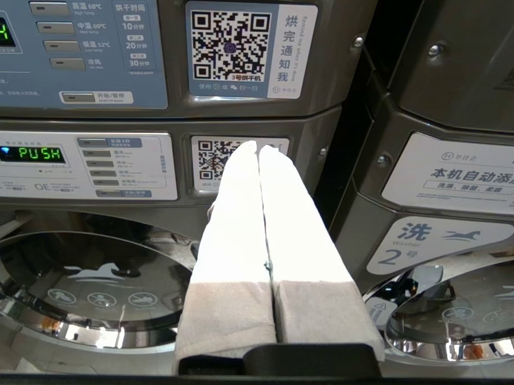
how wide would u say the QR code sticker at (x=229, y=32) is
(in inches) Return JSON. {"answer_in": 2.4}
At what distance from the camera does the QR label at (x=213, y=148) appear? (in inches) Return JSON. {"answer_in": 15.4}
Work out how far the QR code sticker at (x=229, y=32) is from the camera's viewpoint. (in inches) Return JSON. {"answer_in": 11.5}
